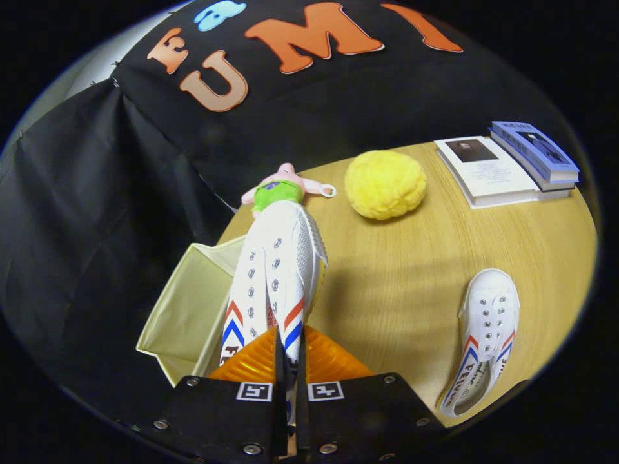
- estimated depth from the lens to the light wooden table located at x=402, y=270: 31.8 cm.
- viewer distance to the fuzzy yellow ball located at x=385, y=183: 32.9 cm.
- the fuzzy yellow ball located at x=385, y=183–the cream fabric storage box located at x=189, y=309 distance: 43.4 cm.
